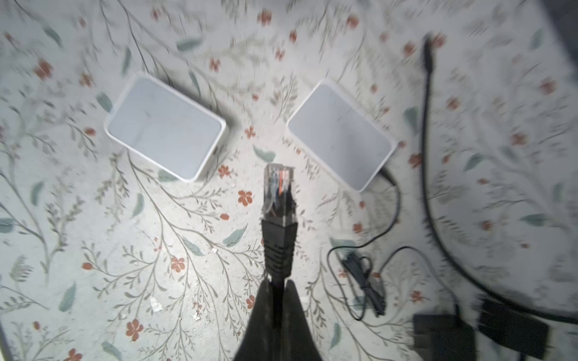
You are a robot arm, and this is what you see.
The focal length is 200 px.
Suppose the camera were aimed squarely at the lead. Which way, right or left, should it pan to center the bare switch?
[A] left
[B] right
[A]
Once the image is turned upside down by a half-turn rotation, is the bare switch on the left or right of the lead?
[A] right
[B] left
[A]
